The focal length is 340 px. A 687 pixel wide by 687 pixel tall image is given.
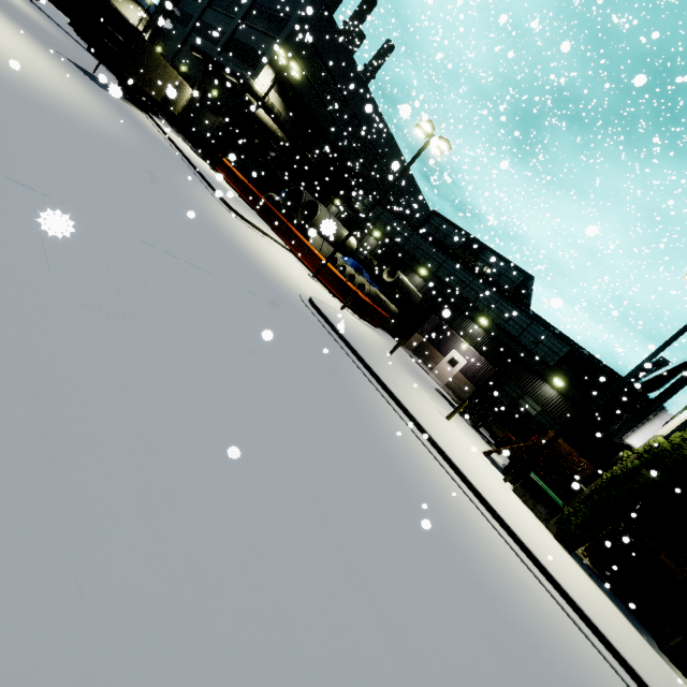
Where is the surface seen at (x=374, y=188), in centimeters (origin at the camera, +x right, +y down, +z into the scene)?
(374, -1897, 4200)

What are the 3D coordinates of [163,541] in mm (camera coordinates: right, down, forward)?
(-1432, 1578, 2736)

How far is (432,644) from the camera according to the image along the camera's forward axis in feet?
13.1

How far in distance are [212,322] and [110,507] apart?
4.17 meters

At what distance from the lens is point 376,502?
5.59 m

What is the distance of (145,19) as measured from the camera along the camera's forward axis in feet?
178

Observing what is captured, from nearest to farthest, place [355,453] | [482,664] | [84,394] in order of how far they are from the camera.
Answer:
[84,394] → [482,664] → [355,453]

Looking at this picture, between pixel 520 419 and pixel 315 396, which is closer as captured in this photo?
pixel 315 396

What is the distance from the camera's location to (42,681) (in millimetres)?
1768

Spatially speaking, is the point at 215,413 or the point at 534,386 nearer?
the point at 215,413

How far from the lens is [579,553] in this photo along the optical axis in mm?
13172

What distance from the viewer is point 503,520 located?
30.1 ft

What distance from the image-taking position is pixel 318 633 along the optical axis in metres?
3.06

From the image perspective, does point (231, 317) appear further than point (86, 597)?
Yes

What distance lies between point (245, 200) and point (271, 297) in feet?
59.5

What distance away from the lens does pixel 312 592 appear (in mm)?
3379

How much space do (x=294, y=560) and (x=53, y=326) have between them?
3516 millimetres

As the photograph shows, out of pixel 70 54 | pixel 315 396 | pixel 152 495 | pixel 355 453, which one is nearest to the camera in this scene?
pixel 152 495

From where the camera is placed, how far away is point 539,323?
22250 millimetres

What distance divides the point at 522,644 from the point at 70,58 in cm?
3212

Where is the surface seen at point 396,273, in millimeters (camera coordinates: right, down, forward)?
(3570, -4724, 23078)

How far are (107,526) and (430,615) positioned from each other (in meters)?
3.99

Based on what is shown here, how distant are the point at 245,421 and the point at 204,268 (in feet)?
16.8
